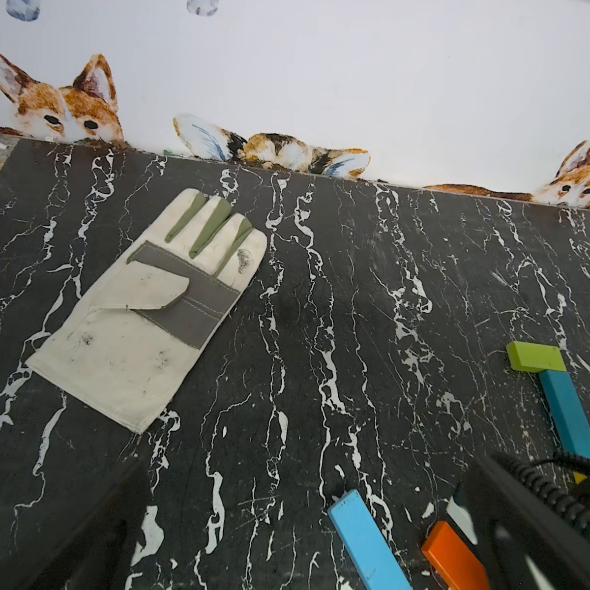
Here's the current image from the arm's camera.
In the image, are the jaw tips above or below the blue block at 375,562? The jaw tips appear above the blue block at 375,562 in the image.
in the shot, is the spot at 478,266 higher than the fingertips Yes.
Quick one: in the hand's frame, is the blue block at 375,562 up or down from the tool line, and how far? It's 208 millimetres down in the gripper's frame.
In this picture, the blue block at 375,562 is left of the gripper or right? For the blue block at 375,562, it's right.
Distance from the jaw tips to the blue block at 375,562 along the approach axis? Estimated 77 millimetres.
